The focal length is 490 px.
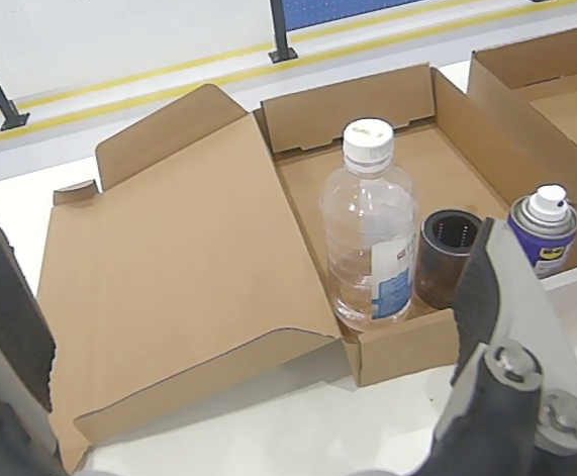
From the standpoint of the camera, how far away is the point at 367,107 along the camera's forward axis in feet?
1.86

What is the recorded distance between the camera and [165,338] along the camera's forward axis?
39.2 cm

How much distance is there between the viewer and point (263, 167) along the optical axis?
18.60 inches

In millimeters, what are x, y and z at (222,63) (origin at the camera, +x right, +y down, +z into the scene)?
(-336, -909, 2440)

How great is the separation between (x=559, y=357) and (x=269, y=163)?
0.40 m

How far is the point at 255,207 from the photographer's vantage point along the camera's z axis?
1.452 ft

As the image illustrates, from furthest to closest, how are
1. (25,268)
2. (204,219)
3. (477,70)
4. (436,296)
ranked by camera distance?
(477,70) → (25,268) → (204,219) → (436,296)

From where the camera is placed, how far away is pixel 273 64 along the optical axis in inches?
92.93

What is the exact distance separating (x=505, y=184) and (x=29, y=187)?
55.4cm

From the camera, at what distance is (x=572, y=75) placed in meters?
0.63

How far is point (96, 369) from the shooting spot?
39.9 cm

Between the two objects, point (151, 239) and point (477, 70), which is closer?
point (151, 239)

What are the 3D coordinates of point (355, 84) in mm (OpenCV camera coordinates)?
(77, -176, 553)

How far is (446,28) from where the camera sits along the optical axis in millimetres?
2416

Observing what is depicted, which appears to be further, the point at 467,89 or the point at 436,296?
the point at 467,89

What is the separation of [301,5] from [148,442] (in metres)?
2.42

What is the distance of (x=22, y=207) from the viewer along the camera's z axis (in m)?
0.57

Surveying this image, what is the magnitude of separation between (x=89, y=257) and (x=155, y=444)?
21.0 centimetres

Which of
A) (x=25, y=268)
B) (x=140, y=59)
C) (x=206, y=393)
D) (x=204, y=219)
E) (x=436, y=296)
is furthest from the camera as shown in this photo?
(x=140, y=59)

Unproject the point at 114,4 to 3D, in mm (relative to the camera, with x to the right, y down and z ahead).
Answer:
(-821, -1110, 2133)

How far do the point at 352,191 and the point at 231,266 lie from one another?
136 mm

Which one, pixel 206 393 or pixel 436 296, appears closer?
pixel 206 393

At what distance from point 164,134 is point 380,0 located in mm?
2315
